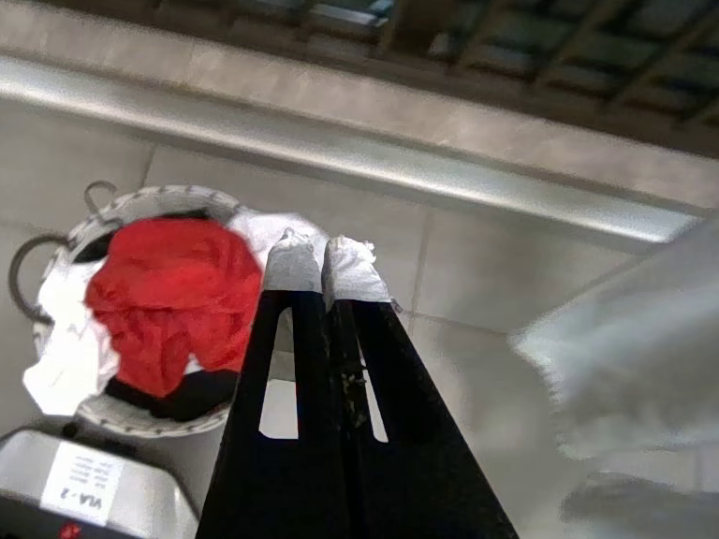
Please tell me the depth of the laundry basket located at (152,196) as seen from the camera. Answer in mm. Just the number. 874
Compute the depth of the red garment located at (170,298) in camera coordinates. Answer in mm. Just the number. 733
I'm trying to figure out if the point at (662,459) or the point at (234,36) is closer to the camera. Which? point at (234,36)
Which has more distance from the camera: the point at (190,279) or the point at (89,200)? point at (89,200)
